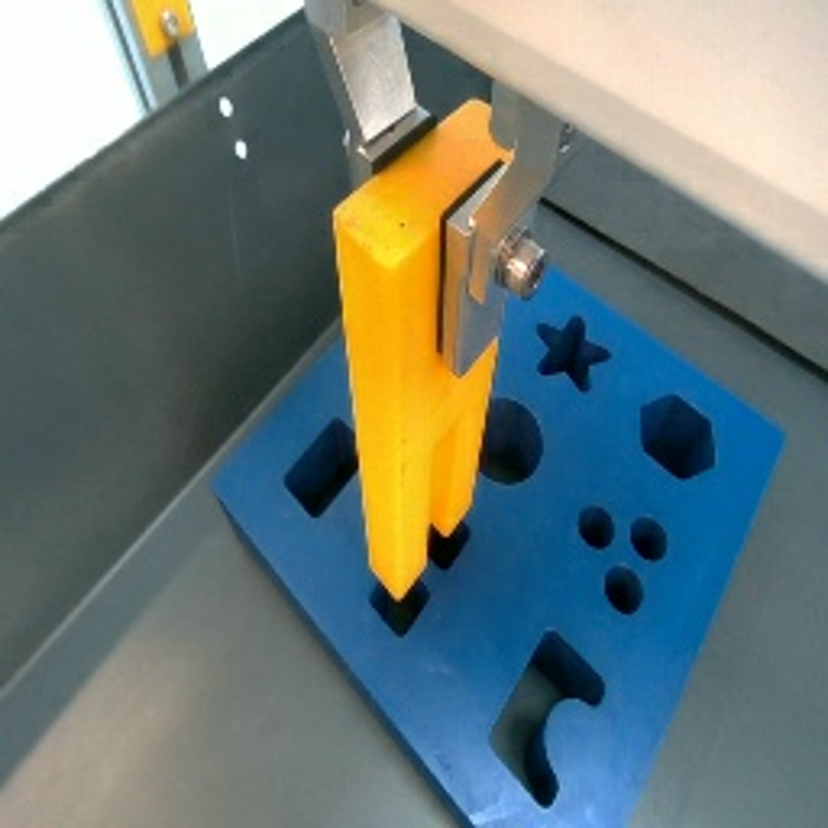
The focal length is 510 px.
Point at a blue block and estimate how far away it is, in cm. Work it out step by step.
Position in the image: (567, 664)
Opposite edges: (379, 706), (652, 341)
Size in pixels = sqrt((652 - 379)^2 + (706 - 341)^2) = 456 px
Actual size: about 22.5 cm
Depth = focal length * actual size / size in pixels = 510 * 22.5 / 456 = 25.2 cm
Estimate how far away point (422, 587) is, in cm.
24.9
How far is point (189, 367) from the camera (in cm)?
30.9
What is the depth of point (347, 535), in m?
0.258
